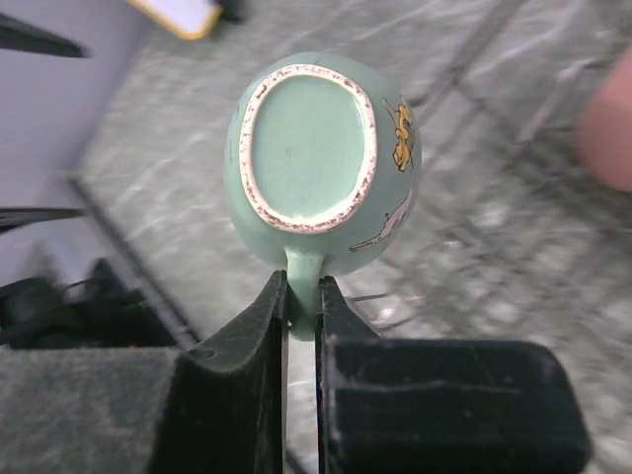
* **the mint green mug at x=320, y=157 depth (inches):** 4.6
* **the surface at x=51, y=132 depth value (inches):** 22.6
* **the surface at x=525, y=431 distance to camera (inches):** 1.2
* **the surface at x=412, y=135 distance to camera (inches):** 5.0
